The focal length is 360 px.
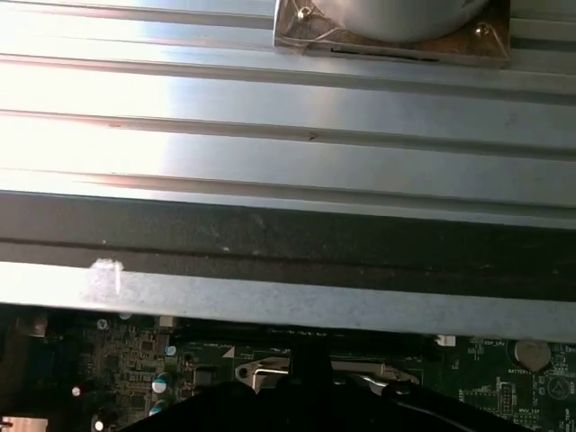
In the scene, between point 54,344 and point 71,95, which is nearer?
point 54,344

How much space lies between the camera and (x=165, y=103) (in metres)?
0.243

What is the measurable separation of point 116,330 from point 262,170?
0.131 metres

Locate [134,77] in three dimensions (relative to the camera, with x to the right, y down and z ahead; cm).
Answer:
(-10.5, -9.8, 24.5)

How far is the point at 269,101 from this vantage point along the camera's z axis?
9.57 inches

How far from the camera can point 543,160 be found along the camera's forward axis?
23.8 cm

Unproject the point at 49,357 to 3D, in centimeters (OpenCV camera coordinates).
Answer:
(-13.0, 7.6, 19.5)

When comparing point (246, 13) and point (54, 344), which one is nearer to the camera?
point (54, 344)

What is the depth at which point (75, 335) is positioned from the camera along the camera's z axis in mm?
201

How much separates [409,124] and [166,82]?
168 mm

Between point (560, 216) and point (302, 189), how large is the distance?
0.548 feet

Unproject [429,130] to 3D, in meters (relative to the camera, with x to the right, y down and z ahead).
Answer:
(0.097, -0.060, 0.240)

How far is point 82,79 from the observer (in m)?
0.244

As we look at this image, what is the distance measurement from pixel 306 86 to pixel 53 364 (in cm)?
22.8

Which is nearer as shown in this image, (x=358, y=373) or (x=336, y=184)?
(x=358, y=373)

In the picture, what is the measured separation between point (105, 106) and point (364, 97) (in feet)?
0.581

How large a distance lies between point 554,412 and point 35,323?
283 millimetres

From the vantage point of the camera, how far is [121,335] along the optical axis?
20.1cm

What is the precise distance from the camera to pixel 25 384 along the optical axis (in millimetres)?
186

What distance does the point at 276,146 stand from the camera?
241 millimetres

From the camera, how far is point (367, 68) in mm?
244
